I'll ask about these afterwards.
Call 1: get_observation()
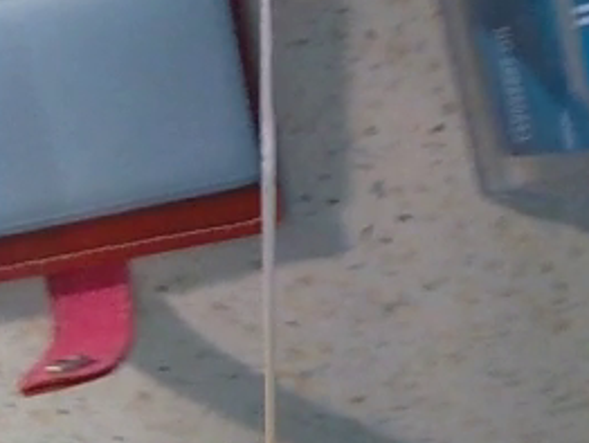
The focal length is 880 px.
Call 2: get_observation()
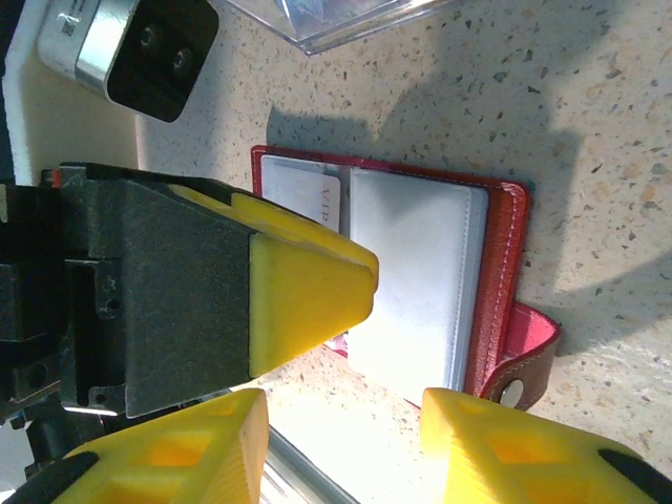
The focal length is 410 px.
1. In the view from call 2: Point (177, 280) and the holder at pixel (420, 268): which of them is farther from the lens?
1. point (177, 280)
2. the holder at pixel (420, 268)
2
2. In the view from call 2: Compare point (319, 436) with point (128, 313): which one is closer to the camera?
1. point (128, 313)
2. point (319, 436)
1
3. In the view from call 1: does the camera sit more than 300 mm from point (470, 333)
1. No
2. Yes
1
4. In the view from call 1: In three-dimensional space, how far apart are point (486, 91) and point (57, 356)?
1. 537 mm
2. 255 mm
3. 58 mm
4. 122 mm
4
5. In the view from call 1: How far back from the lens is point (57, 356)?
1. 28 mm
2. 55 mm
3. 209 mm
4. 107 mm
3
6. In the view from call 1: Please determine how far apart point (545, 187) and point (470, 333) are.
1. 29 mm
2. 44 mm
2
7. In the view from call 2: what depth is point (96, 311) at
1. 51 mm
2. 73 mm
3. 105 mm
3
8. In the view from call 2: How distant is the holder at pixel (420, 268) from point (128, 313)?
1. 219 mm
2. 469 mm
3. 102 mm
3
